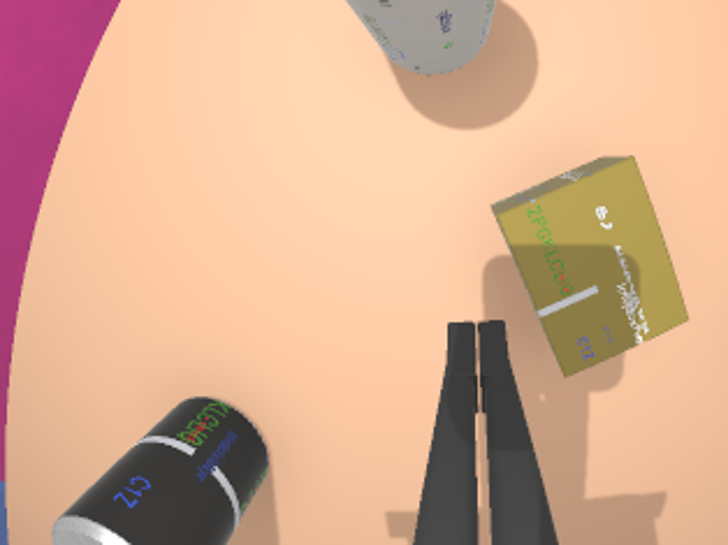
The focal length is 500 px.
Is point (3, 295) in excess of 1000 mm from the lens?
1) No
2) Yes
1
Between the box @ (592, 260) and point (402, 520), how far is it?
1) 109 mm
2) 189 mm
2
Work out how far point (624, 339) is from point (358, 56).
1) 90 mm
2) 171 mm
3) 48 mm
2
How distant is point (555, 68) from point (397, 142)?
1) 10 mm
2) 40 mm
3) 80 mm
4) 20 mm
3
